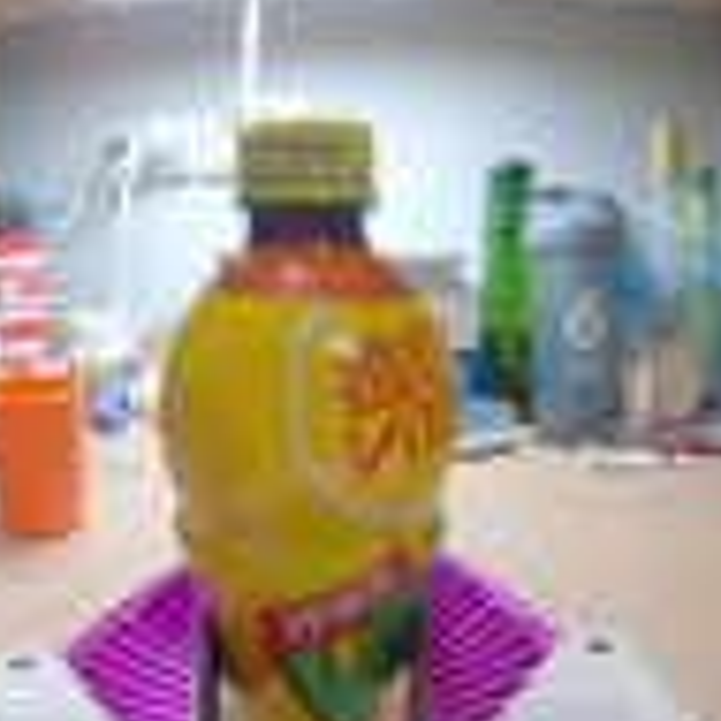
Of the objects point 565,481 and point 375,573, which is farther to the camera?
point 565,481

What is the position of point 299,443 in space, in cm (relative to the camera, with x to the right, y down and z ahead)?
(-0.9, 1.2, 9.7)

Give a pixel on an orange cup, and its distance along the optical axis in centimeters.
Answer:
(34, 451), 35.2 centimeters

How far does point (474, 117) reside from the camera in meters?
0.78

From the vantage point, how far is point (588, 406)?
548mm

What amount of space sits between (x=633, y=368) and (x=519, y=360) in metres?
0.12

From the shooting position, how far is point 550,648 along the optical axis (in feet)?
0.33

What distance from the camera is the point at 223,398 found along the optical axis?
3.89 inches

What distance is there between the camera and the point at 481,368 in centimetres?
63.2

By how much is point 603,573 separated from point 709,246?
365 mm

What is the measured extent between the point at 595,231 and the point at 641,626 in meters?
0.33

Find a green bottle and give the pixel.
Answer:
(519, 284)

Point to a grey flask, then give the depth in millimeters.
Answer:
(588, 307), 529 millimeters

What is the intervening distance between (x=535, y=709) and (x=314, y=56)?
808 millimetres

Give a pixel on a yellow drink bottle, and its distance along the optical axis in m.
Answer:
(307,428), 0.097 m

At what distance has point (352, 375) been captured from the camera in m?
0.10

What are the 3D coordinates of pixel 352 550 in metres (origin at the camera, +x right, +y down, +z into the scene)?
(-0.001, 0.031, 0.105)

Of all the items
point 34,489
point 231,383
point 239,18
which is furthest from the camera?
point 239,18

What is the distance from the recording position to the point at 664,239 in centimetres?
53.5

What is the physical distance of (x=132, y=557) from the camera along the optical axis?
358 mm
